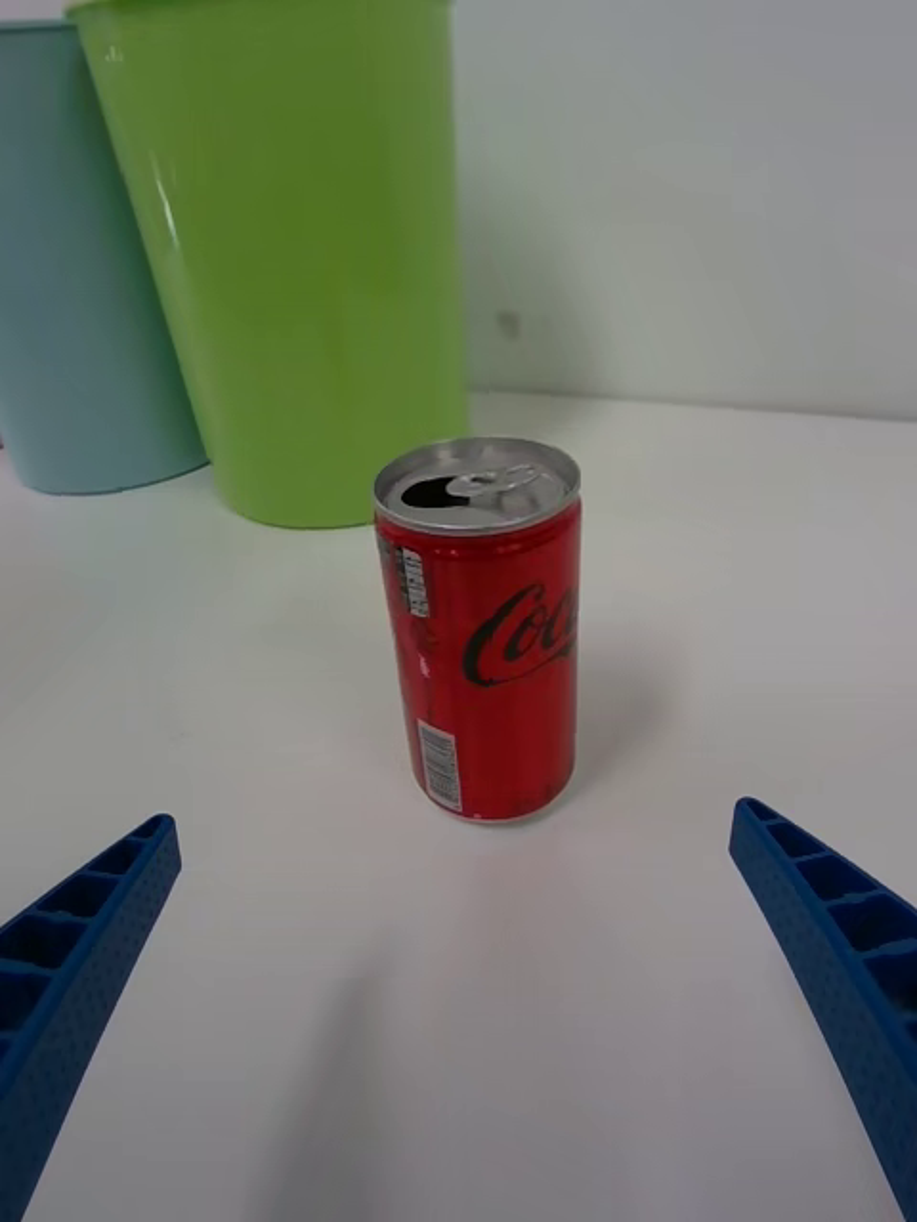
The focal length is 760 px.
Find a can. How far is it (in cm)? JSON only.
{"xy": [480, 625], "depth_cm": 17.9}
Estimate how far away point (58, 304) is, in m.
0.387
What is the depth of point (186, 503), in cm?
42.9
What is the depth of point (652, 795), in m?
0.229
